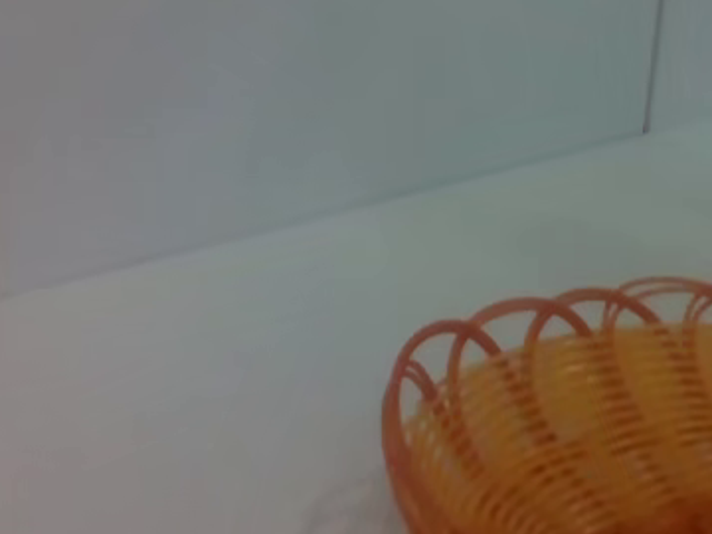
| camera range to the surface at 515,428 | 12.8 inches |
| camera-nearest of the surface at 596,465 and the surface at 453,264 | the surface at 596,465 |
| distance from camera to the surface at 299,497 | 13.4 inches |
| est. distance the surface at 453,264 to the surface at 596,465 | 6.7 inches |
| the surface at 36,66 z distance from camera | 16.6 inches |
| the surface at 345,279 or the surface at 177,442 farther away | the surface at 345,279 |
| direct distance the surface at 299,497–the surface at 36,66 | 7.1 inches |
